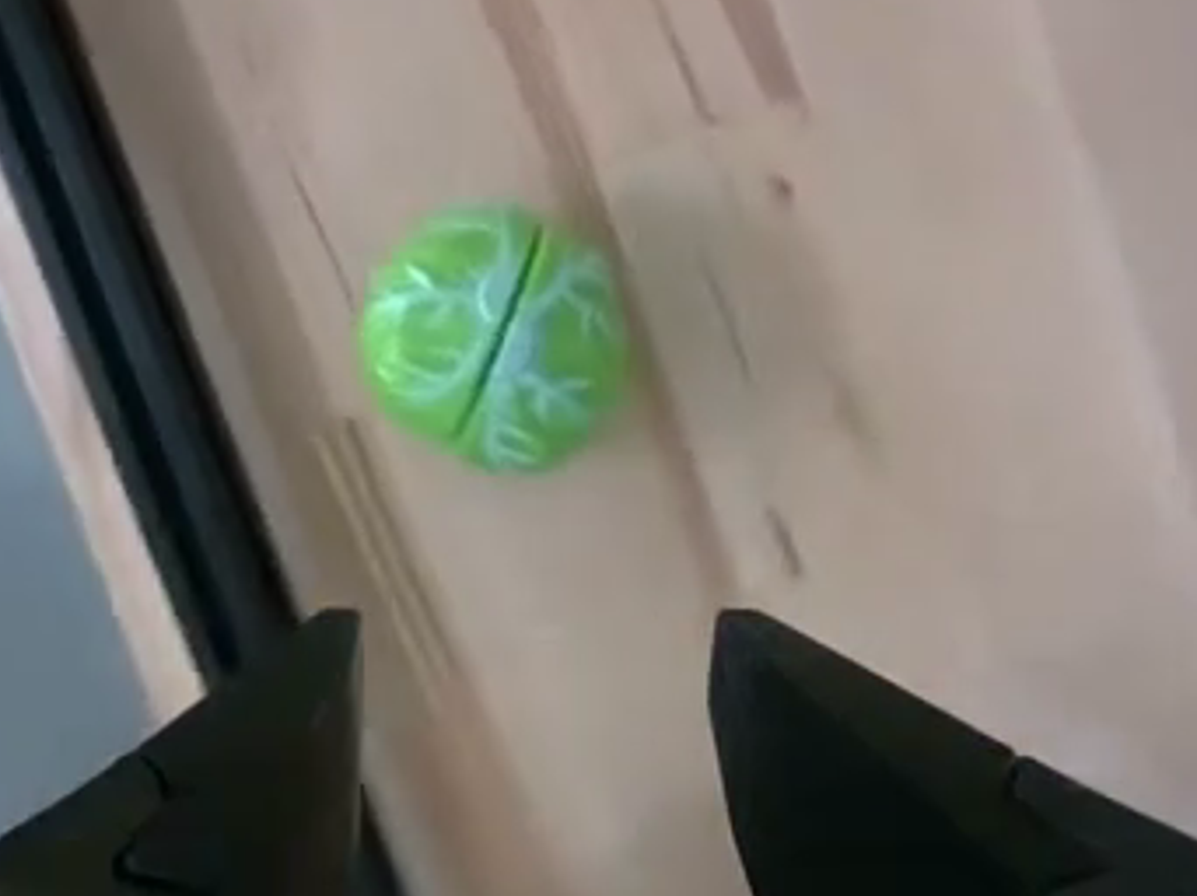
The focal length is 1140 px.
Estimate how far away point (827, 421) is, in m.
0.22
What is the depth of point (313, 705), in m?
0.08
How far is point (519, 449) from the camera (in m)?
0.21
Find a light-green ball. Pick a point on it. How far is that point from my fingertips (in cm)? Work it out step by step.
Where the fingertips would meet: at (561, 671), depth ≈ 11.0 cm
Light-green ball: at (491, 316), depth ≈ 20.4 cm
Forward = object depth - fingertip depth = 20.4 - 11.0 = 9.4 cm
Right of the fingertips ≈ -0.4 cm
Down from the fingertips ≈ -4.7 cm
Total distance = sqrt(forward^2 + right^2 + down^2) = sqrt(9.4^2 + (-0.4)^2 + (-4.7)^2) = 10.5 cm
